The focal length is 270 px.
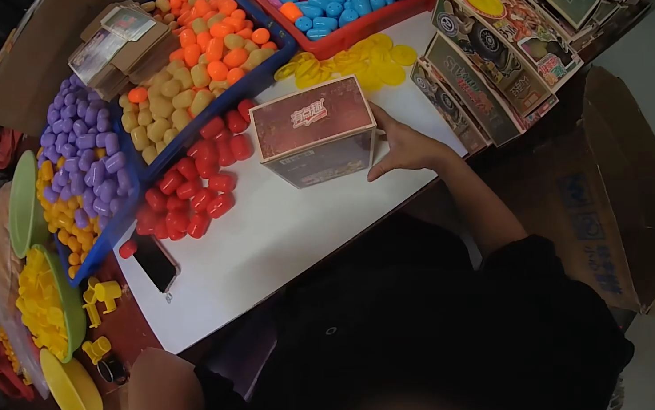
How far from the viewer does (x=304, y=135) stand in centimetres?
27.5

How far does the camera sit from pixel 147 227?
0.446 metres

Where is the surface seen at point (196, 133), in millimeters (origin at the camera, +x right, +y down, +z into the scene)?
(-235, -131, 441)

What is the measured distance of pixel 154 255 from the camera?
1.532 feet

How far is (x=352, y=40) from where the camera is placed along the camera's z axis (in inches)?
17.41

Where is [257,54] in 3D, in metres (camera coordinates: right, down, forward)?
(-0.116, -0.251, 0.397)

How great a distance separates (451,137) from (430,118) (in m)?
0.048

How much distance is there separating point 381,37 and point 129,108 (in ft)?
1.746

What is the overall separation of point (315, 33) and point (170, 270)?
520mm

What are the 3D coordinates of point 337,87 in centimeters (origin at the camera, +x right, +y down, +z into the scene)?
(1.1, -12.7, 27.8)

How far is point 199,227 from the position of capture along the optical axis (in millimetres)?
455

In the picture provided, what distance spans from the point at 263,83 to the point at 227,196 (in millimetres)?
218

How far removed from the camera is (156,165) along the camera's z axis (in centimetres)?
42.2

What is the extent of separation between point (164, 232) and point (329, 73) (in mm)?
428

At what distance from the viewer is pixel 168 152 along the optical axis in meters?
0.425

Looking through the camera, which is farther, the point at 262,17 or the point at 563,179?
the point at 563,179

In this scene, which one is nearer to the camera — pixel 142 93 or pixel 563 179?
pixel 142 93

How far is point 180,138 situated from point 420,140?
0.393 m

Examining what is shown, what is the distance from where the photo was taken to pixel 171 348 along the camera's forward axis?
46.3 centimetres

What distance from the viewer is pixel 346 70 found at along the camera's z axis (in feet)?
1.485
